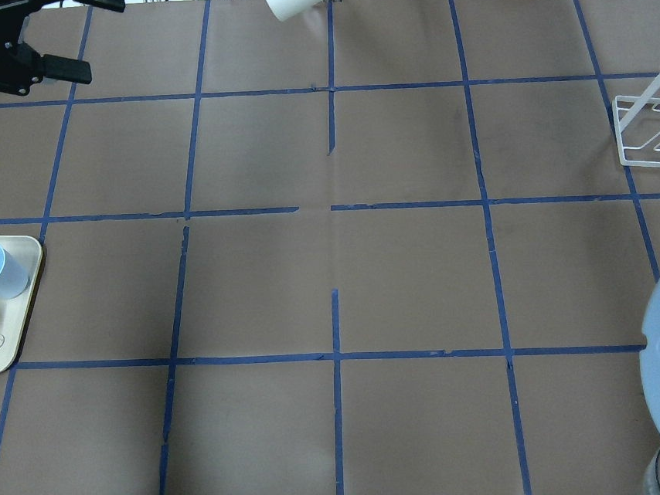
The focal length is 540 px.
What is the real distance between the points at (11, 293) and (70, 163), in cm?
24.5
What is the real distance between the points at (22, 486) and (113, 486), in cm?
12.6
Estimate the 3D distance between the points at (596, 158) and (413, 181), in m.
0.306
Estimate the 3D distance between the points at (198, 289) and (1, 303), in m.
0.308
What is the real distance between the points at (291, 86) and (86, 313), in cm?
52.0
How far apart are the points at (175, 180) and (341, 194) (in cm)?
28.6
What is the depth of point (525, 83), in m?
0.961
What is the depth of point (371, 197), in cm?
89.0
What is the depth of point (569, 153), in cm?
90.1
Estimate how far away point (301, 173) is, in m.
0.912
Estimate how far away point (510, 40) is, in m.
1.001
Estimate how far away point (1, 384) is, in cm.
79.7
